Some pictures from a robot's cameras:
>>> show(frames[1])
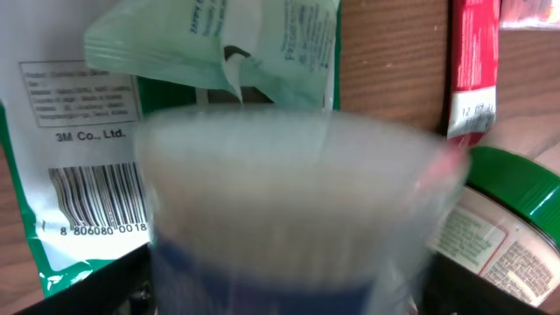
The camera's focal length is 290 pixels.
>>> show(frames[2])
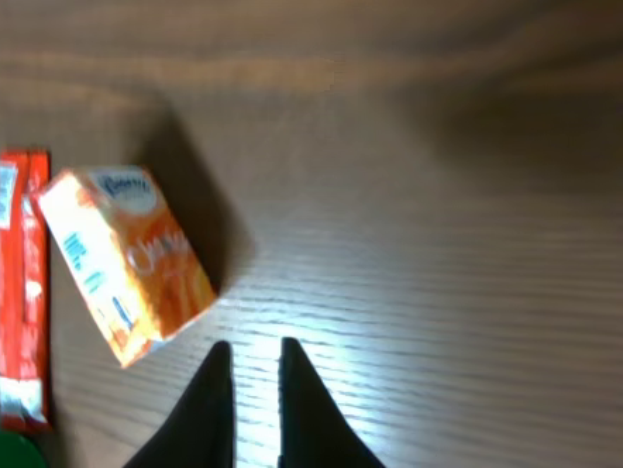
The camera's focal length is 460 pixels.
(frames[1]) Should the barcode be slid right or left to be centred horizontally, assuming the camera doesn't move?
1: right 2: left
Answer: 1
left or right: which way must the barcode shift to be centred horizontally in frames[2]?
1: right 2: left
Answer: 1
